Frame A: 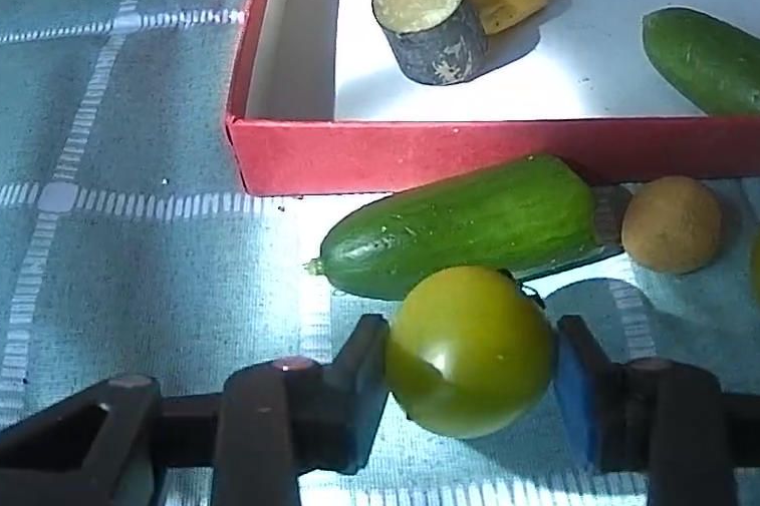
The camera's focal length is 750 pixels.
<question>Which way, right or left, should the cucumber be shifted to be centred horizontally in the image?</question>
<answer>left</answer>
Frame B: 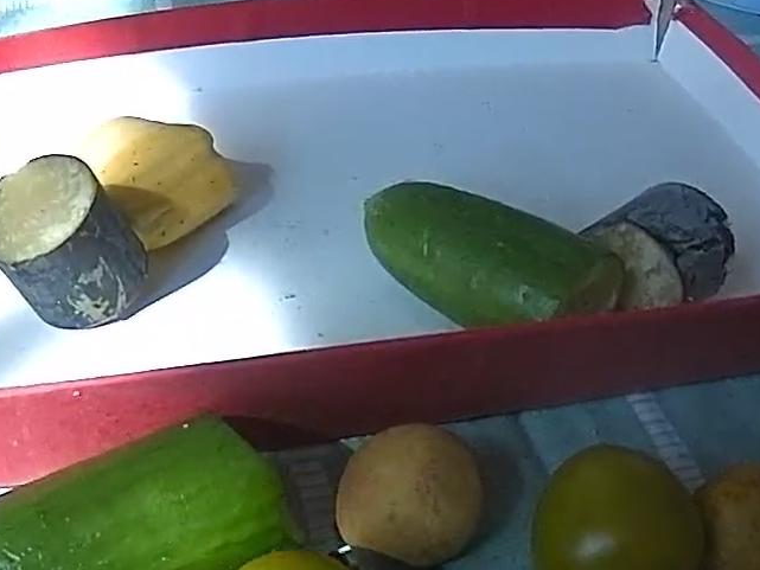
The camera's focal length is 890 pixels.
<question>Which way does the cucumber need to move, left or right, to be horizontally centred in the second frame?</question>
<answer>right</answer>
